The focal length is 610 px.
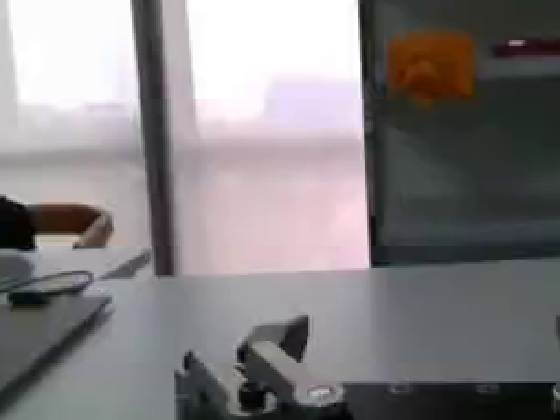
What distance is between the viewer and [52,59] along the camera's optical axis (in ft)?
6.704

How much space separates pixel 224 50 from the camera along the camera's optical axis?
1.905m

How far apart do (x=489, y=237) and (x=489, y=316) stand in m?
0.731

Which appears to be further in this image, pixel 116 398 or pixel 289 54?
pixel 289 54

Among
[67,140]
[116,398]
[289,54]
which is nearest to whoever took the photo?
[116,398]

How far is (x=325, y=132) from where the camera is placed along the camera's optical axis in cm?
186.2

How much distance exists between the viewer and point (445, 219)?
1377mm

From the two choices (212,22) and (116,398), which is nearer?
(116,398)

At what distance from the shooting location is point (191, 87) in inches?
76.64

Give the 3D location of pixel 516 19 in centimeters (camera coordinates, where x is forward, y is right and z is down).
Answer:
(155.4, 64.6, -52.5)

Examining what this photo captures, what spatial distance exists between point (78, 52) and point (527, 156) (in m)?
1.419

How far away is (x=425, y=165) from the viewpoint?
64.11 inches

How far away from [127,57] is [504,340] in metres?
1.737

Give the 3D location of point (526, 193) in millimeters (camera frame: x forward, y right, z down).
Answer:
(1572, 671, -43)

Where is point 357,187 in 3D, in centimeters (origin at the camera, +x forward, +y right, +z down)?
(185.8, 24.1, -6.8)

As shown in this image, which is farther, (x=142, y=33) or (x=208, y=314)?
(x=142, y=33)

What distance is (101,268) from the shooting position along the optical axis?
91.9 cm

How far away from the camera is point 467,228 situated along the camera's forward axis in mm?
1283

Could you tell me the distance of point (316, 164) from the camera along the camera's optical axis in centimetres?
188.5

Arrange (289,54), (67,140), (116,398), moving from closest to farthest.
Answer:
(116,398)
(289,54)
(67,140)

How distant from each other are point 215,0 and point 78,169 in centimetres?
69.9

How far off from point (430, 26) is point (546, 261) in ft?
3.404

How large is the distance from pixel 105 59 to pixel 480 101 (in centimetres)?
117.6
